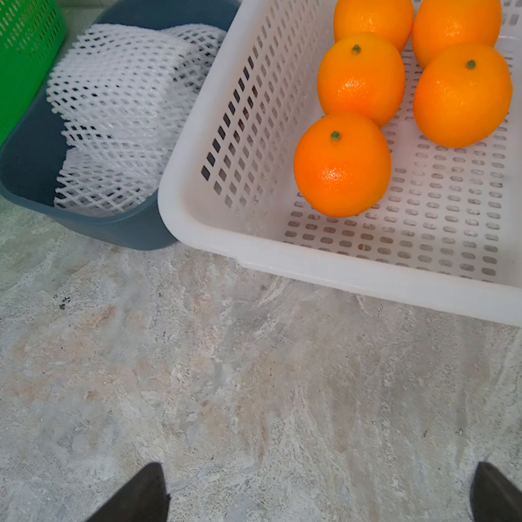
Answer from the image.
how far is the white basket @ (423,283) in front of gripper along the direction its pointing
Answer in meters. 0.088 meters.
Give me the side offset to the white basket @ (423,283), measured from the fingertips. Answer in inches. Right by 2.0 inches.
